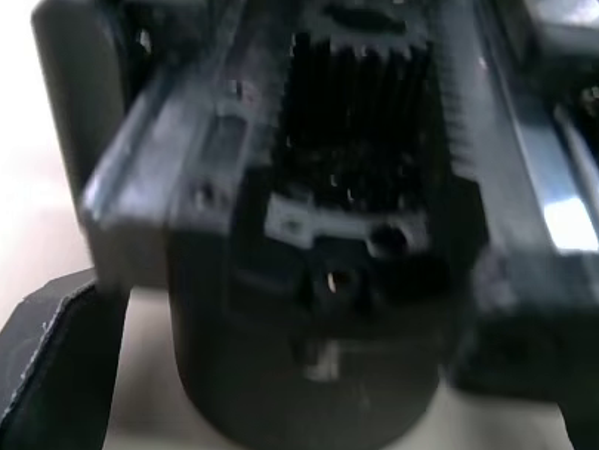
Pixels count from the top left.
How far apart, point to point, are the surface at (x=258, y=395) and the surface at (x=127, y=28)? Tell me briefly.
Approximately 4.9 cm.
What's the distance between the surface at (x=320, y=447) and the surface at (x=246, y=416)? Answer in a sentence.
My estimate is 1.2 cm.
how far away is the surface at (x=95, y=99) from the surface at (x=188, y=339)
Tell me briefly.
Somewhere around 3.7 cm.
